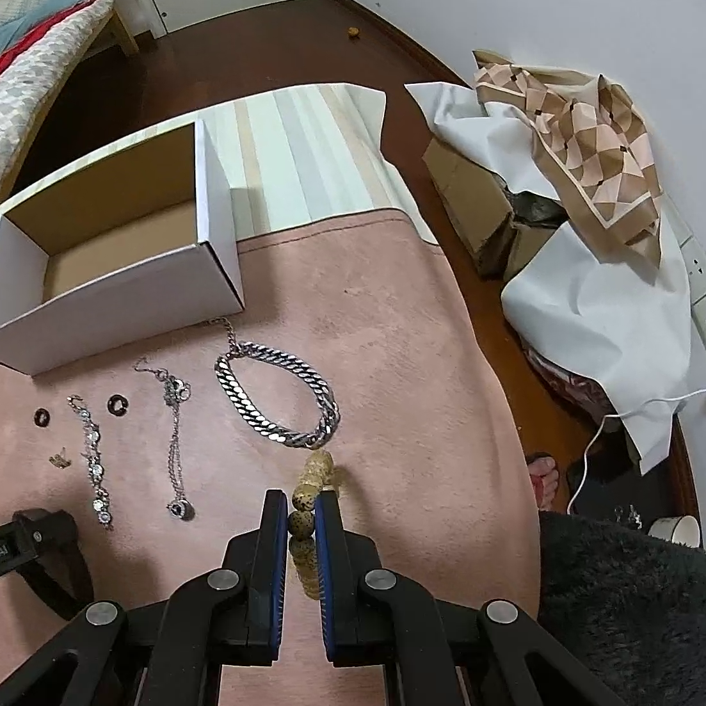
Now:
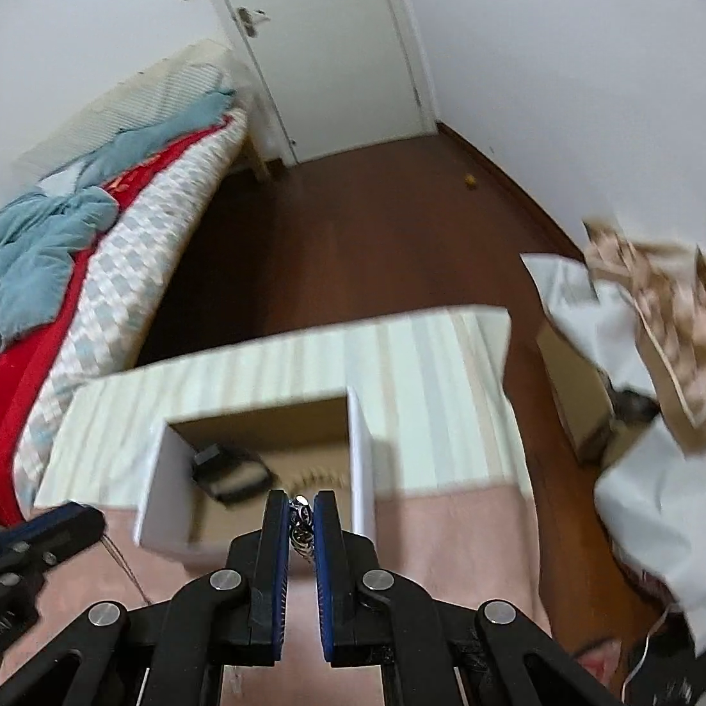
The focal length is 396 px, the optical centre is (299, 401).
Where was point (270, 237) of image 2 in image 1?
[137, 102]
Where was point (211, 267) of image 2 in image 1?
[77, 140]
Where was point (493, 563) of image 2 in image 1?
[397, 293]
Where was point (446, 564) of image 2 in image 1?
[336, 298]
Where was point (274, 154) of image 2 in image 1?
[143, 27]
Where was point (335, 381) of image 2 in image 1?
hidden
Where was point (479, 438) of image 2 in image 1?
[356, 174]
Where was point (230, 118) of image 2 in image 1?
out of view
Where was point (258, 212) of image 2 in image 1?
[125, 82]
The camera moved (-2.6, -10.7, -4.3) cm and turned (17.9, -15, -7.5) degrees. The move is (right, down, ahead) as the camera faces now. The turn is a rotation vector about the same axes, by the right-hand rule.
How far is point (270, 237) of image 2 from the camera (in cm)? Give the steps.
Match in image 1: (137, 102)
Lens distortion: too large to triangulate
Estimated depth ≈ 156.7 cm
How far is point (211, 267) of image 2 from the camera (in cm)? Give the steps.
Match in image 1: (77, 140)
Lens distortion: too large to triangulate
Estimated depth ≈ 156.6 cm
